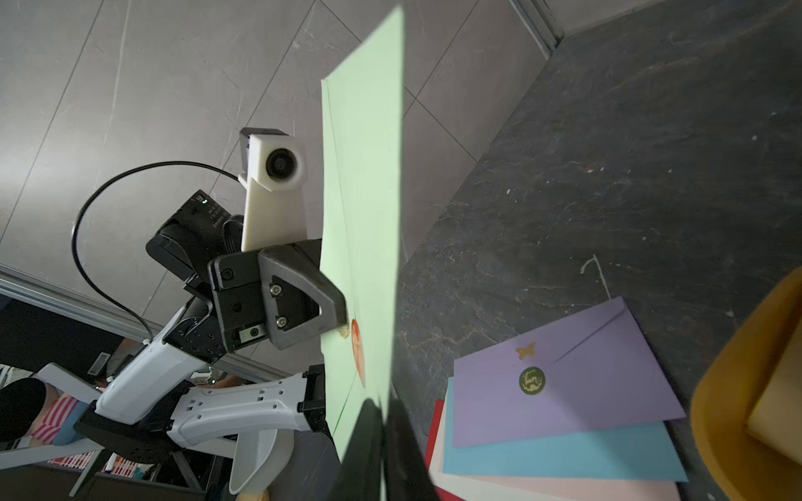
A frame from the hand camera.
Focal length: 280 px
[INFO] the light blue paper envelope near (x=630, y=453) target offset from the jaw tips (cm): 20 to the right, 15 down and 8 forward
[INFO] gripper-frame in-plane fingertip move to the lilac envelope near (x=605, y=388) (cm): 20 to the right and 14 down
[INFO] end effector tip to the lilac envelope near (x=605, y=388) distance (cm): 27
